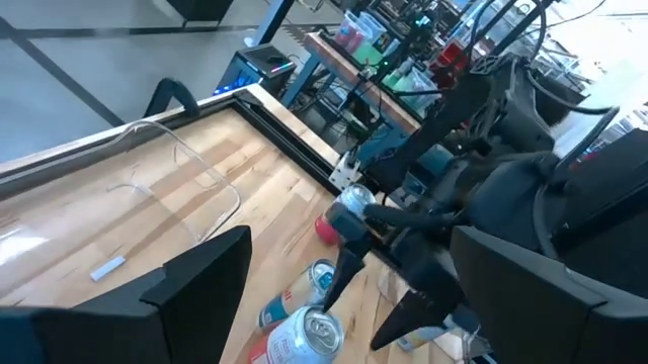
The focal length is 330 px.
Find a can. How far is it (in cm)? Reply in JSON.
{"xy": [305, 340], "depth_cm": 34.0}
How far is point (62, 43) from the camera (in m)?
1.76
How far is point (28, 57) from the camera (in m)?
1.57
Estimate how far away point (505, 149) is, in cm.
30.7
